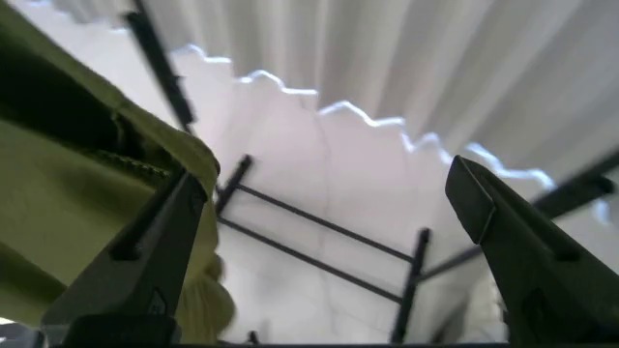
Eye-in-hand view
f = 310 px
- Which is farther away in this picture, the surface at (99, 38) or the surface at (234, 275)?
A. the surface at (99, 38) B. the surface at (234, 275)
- A. the surface at (99, 38)
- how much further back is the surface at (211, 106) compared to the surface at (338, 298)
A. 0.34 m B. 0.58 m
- A. 0.34 m
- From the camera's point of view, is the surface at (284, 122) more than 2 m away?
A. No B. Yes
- A. No
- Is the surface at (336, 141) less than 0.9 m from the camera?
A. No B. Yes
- A. No
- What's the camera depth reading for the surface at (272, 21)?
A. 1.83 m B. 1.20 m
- B. 1.20 m
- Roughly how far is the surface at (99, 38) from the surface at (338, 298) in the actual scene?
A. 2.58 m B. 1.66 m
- B. 1.66 m
